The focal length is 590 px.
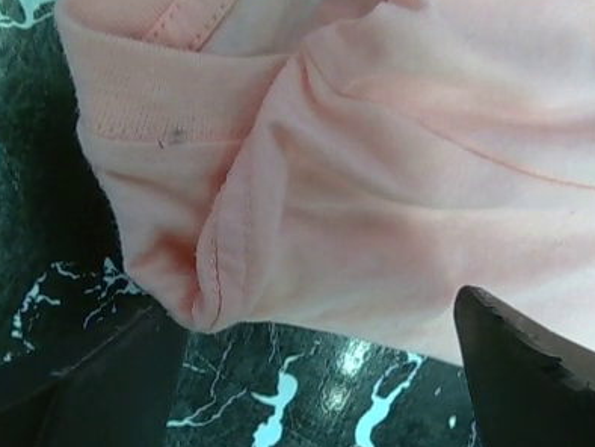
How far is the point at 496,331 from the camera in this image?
0.378 feet

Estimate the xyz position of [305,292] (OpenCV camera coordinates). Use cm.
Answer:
(0.2, 1.8, 15.1)

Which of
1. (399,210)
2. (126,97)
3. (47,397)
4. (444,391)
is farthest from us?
(444,391)

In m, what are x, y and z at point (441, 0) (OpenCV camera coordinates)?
(0.035, -0.053, 0.139)

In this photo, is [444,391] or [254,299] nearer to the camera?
[254,299]

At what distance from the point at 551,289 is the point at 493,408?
0.07 metres

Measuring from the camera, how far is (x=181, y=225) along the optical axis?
13.8 centimetres

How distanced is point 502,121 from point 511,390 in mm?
76

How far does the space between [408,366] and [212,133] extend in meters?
0.10

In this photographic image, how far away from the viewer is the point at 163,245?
139 mm

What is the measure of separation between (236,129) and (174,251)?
3.2cm

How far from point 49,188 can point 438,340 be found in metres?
0.11

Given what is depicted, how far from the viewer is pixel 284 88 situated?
135mm

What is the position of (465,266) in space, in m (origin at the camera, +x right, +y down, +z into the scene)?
(0.047, 0.012, 0.163)

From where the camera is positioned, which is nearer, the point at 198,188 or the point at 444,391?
the point at 198,188

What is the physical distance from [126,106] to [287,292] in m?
0.06

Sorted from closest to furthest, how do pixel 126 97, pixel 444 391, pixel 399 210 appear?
pixel 126 97 < pixel 399 210 < pixel 444 391

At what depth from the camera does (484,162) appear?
15.3cm

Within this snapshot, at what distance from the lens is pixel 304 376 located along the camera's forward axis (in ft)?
0.57

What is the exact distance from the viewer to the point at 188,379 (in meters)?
0.16

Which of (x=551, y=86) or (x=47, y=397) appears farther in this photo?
(x=551, y=86)

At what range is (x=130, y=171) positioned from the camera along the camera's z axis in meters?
0.13

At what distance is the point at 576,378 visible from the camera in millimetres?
87
